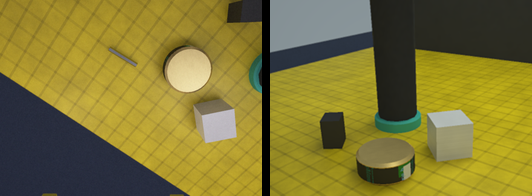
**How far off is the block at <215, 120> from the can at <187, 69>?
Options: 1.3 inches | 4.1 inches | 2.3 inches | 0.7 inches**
4.1 inches

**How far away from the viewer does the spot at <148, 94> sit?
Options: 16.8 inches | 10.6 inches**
16.8 inches

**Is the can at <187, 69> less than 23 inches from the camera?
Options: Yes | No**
Yes

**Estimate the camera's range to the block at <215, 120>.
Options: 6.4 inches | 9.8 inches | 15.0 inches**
15.0 inches

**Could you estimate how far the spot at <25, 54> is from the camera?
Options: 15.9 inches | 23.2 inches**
15.9 inches

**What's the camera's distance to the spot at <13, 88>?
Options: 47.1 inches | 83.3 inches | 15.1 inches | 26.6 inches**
47.1 inches

